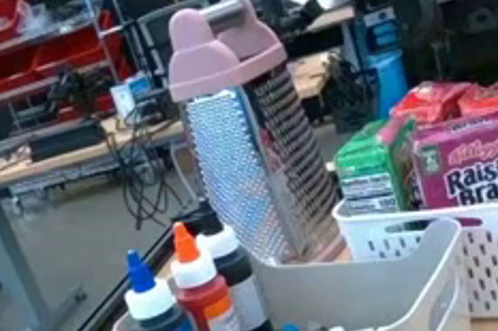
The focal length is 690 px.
Query: Tell me if the green box at pixel <370, 159> would slide into a 8 centimetres opening without touching the sides. True or false?
Result: True.
Query: Where along the depth axis is the green box at pixel <370, 159>, counting from the camera? [centimetres] No need to be exact. Write numbers in words.
Result: Forty-five centimetres.
Query: How far from the camera would you say the pink Raisin Bran box at pixel <475, 156> is? [centimetres] No need to be exact. Write numbers in words.
Result: Forty-three centimetres.
